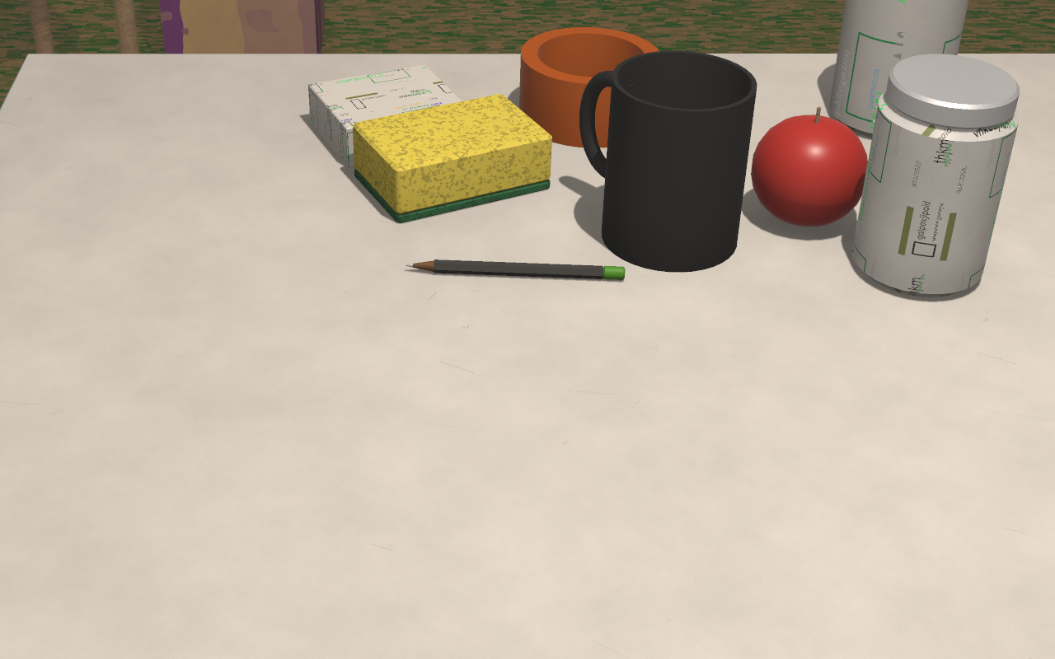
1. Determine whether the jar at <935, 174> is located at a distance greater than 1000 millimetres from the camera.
no
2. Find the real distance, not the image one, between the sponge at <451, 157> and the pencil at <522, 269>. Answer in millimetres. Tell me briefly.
Estimated: 96 millimetres.
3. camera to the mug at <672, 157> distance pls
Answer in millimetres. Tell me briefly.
863 millimetres from the camera.
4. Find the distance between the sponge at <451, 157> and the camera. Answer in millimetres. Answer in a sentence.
It's about 937 millimetres away.
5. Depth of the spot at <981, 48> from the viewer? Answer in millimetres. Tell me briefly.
Depth: 2852 millimetres.
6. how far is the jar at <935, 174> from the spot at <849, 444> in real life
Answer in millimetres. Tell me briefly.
174 millimetres or so.
